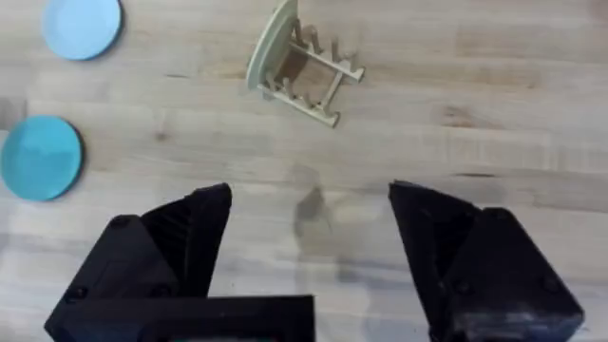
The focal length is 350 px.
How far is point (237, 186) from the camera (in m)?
0.446
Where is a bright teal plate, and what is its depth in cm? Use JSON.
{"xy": [43, 148], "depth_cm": 46.9}
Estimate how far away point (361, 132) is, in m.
0.440
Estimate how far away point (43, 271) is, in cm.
45.6
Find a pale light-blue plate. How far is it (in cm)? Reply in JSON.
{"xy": [81, 22], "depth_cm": 48.3}
